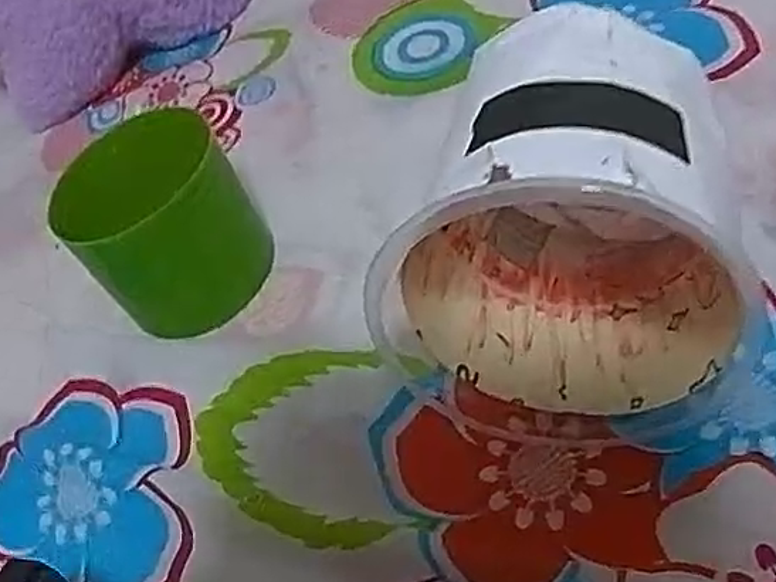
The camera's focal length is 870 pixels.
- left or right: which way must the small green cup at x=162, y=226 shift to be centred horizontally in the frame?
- Right.
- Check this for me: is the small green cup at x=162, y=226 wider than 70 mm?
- No.
